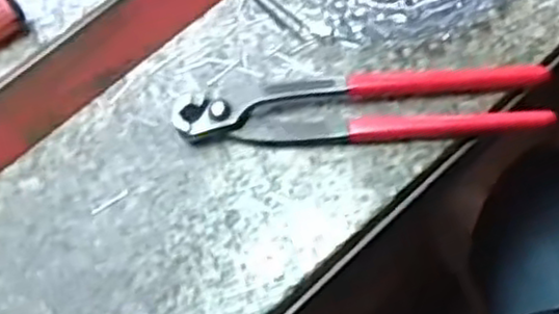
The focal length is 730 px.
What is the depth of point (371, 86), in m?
0.387
